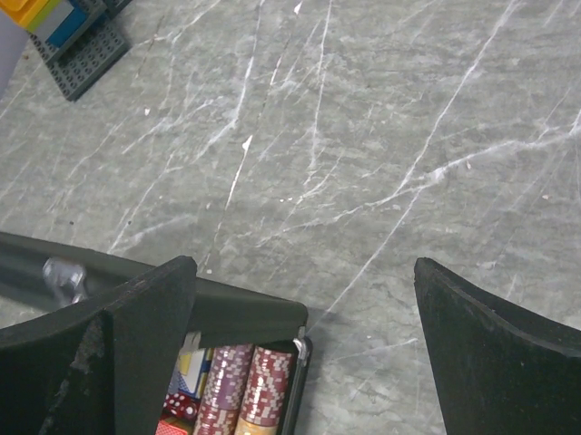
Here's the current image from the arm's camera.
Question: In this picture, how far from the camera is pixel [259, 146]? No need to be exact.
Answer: 49cm

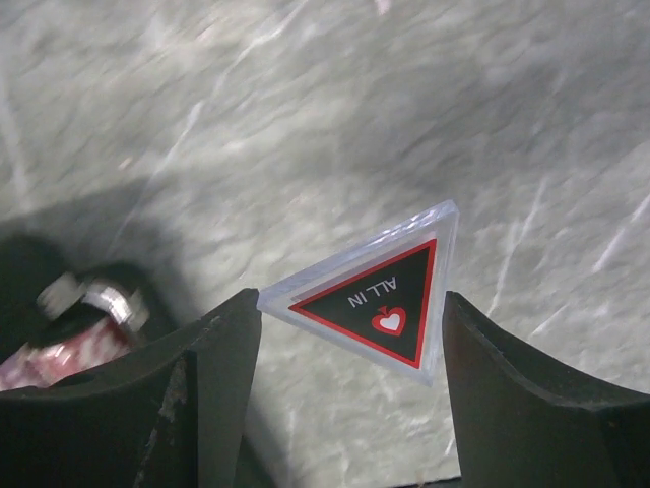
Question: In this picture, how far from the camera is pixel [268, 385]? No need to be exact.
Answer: 26cm

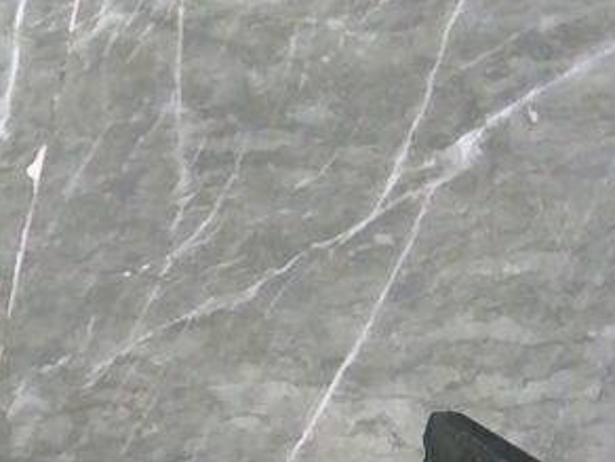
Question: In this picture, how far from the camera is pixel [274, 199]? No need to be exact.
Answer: 45cm

